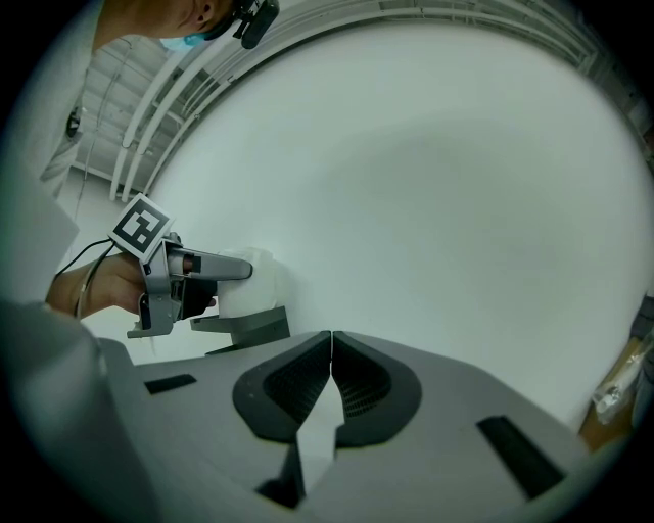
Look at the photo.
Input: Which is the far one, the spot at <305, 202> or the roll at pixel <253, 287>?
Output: My answer is the spot at <305, 202>.
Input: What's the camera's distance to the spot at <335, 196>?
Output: Roughly 237 millimeters from the viewpoint.
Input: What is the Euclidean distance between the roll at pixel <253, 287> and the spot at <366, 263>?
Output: roughly 163 millimeters
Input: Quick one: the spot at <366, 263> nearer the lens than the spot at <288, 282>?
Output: yes
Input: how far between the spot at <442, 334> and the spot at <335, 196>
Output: About 252 millimeters.
